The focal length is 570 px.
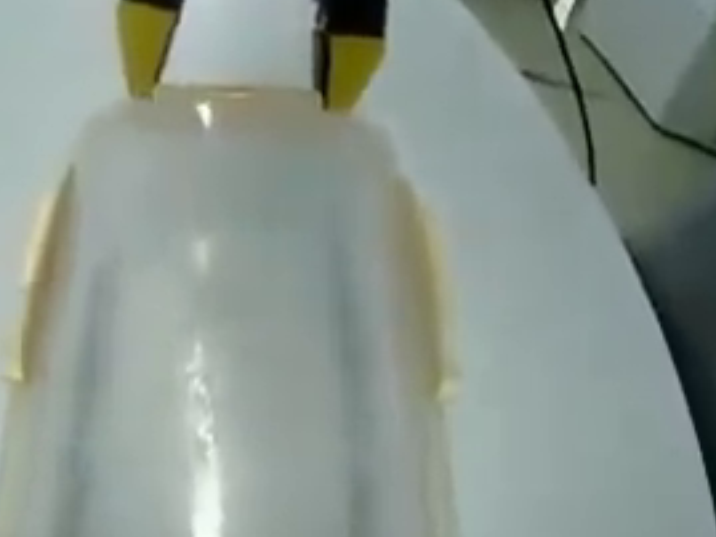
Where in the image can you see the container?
(222, 368)

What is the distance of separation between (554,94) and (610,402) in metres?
2.18

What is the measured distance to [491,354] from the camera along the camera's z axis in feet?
0.79

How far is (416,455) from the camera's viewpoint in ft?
0.66

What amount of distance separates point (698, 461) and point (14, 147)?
1.287ft

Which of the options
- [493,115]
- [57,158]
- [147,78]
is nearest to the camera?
[147,78]

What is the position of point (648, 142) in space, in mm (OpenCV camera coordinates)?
(1267, -592, 2166)

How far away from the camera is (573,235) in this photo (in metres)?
0.31

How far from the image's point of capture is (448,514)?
0.631ft

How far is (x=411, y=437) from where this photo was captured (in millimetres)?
202

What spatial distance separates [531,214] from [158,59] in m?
0.21

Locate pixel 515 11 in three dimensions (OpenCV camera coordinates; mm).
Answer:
(869, -1351, 2651)

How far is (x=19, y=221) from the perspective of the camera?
0.748ft

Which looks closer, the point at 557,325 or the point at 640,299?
the point at 557,325

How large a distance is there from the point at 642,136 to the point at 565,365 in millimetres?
2342

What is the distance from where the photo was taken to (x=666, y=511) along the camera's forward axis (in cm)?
21.8

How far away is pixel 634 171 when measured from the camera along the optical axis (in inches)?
77.92

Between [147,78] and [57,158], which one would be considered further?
[57,158]
